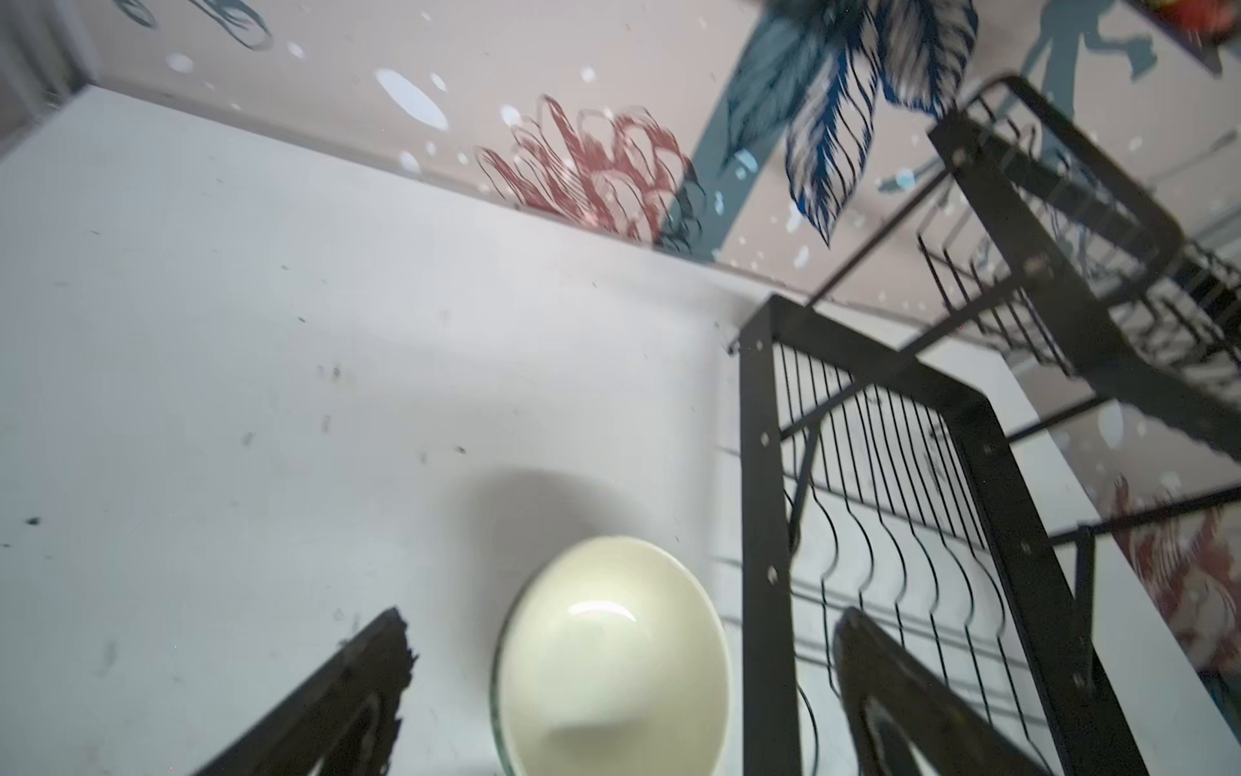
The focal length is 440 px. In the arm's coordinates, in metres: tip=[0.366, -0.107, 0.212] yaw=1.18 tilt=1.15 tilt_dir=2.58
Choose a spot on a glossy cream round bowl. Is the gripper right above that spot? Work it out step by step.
Glossy cream round bowl: at (609, 672)
Going straight down, the gripper lands at: (510, 684)
Gap right in the image ≈ 0.066 m
Gap up in the image ≈ 0.011 m
Image right, in the arm's axes = (cos(yaw), sin(yaw)) = (cos(1.18), sin(1.18)) = (0.381, 0.925)
Image up, in the arm's axes = (-sin(yaw), cos(yaw)) = (-0.925, 0.381)
Move = gap right × image right + gap up × image up = 0.066 × (0.381, 0.925) + 0.011 × (-0.925, 0.381) = (0.015, 0.065) m
Goal = tip + move = (0.366, -0.107) + (0.015, 0.065) = (0.381, -0.042) m
Length of the move = √(0.015² + 0.065²) = 0.067 m
Lined up (within 0.02 m)? 0.067 ≥ 0.02, so no
